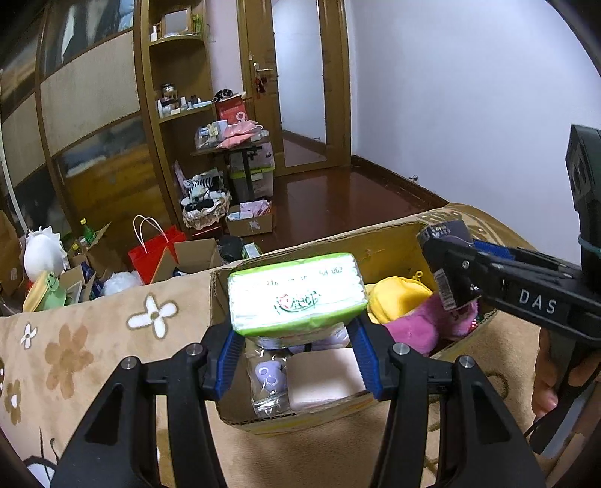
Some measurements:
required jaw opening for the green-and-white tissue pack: 29mm
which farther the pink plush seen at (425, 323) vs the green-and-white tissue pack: The pink plush
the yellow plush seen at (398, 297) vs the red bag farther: The red bag
